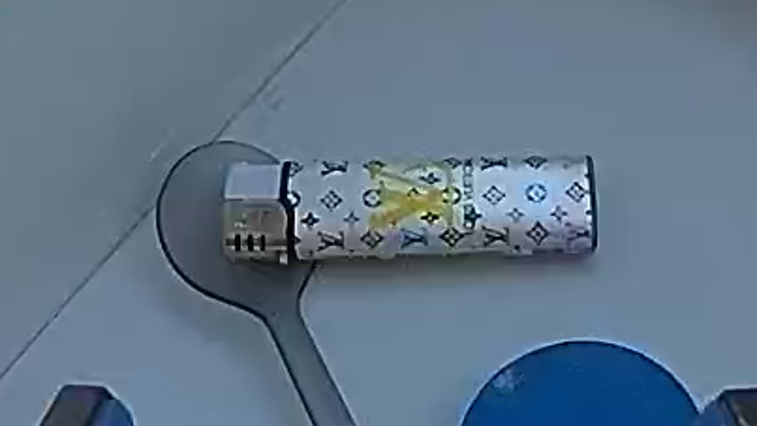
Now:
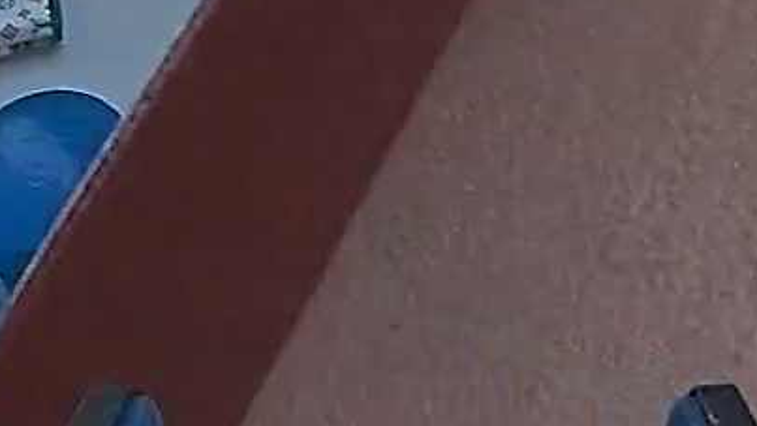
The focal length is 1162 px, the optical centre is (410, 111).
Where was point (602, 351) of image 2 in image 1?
out of view
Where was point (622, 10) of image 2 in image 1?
out of view
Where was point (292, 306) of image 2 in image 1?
out of view
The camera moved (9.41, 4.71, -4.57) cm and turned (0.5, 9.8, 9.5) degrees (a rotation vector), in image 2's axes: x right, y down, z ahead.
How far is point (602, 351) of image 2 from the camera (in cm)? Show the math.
In image 1: out of view, so can't triangulate
Estimated depth ≈ 24.7 cm
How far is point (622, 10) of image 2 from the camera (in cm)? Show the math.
In image 1: out of view, so can't triangulate
Estimated depth ≈ 29.1 cm
